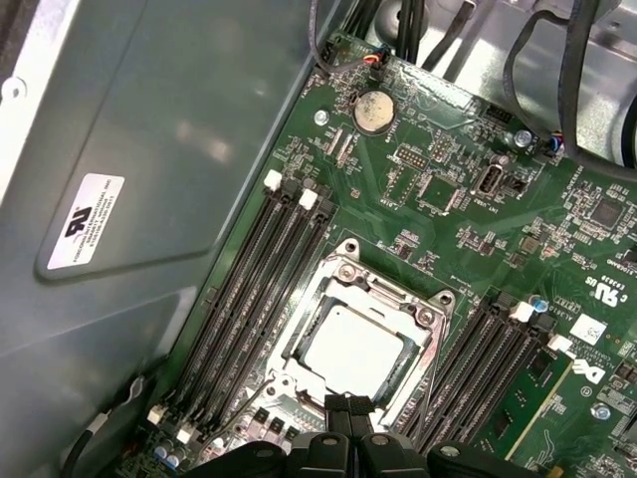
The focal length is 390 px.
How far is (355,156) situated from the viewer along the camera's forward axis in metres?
0.206

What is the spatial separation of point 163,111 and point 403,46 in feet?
0.467

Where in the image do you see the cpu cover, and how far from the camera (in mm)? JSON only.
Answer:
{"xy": [390, 284], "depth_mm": 204}

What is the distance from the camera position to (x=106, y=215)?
0.120 metres

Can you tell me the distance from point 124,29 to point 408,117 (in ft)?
0.469

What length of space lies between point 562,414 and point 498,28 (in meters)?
0.201

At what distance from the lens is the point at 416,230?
203 mm

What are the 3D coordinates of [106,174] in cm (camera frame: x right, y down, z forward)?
(-6.0, -2.0, 11.0)

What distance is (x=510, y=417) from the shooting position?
19.7 cm

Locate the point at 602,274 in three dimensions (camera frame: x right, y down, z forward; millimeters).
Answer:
(138, 15, 190)

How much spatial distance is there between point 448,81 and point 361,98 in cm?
4.4

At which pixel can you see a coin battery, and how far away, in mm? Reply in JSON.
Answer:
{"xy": [372, 112], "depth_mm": 197}

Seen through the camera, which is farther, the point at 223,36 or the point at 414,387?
the point at 414,387

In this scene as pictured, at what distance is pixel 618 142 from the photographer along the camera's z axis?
0.195 m

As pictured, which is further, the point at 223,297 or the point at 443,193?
the point at 223,297

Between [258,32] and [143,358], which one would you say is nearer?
[258,32]

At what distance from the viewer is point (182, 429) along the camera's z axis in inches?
8.41

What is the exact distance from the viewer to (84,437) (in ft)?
0.617

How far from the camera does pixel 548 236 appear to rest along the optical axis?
0.192 metres
